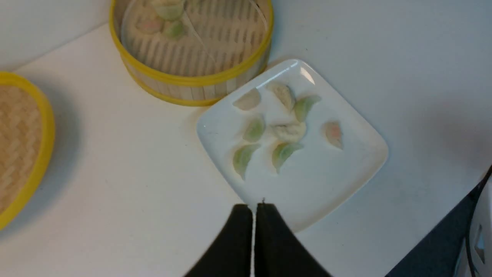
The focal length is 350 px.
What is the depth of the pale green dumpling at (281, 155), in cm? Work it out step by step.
Real size ~ 4.4 cm
Edges: (273, 165), (293, 143)
Apparent size = sqrt((293 - 273)**2 + (165 - 143)**2) = 30 px
Depth = focal length * real size / apparent size = 350 * 4.4 / 30 = 51.3 cm
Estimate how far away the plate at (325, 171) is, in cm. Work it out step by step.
Real size ~ 23.1 cm
Edges: (243, 86), (341, 203)
Apparent size = sqrt((341 - 243)**2 + (203 - 86)**2) = 153 px
Depth = focal length * real size / apparent size = 350 * 23.1 / 153 = 52.8 cm
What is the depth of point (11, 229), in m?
0.47
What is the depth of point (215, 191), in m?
0.50
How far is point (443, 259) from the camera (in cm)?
47.8
